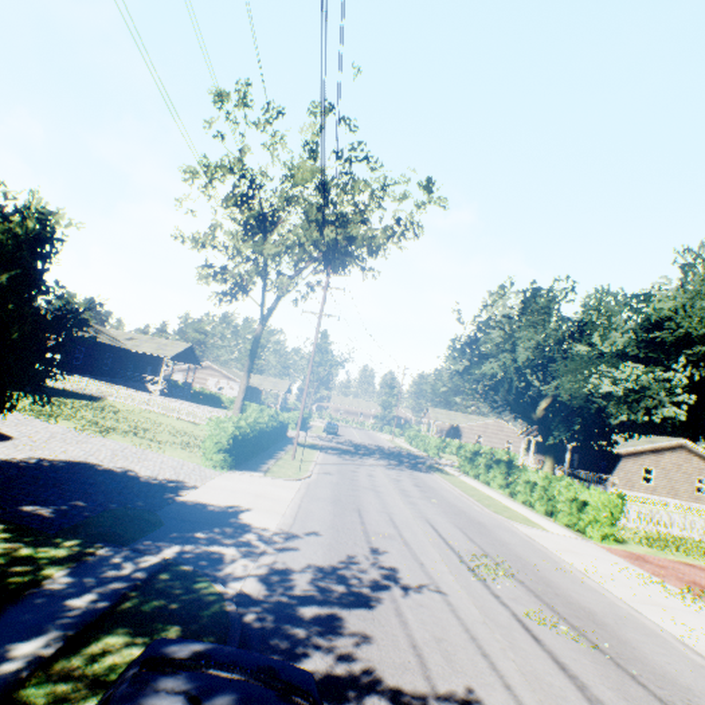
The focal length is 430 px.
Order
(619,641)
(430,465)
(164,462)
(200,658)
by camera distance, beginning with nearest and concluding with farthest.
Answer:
(200,658) < (619,641) < (164,462) < (430,465)

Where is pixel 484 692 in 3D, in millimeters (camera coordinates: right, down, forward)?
(1894, 4948, 6123)

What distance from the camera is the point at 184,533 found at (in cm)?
981

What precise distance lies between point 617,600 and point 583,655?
4.52 m

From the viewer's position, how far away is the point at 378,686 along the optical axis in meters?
5.75

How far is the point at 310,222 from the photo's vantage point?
27.7 metres

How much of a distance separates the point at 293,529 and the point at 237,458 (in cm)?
817

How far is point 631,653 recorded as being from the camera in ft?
27.6

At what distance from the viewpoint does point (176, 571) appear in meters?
7.72

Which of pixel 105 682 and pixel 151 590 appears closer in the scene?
pixel 105 682

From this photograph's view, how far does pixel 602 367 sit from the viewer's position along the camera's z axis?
22653mm

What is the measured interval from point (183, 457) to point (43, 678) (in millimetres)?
15079

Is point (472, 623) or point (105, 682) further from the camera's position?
point (472, 623)

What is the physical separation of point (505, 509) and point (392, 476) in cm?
743

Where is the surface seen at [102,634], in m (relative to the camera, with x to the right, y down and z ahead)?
(-3.35, 3.79, 5.45)

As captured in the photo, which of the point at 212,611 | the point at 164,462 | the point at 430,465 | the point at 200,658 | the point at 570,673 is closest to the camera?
the point at 200,658

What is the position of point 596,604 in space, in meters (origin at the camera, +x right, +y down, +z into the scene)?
(6.07, 6.34, 10.75)

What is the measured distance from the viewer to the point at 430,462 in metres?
41.8

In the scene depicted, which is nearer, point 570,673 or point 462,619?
point 570,673

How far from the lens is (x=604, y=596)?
11.5m

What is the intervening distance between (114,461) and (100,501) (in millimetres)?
4621

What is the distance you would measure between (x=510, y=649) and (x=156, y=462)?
13824 mm

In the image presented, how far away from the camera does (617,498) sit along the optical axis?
19.3m
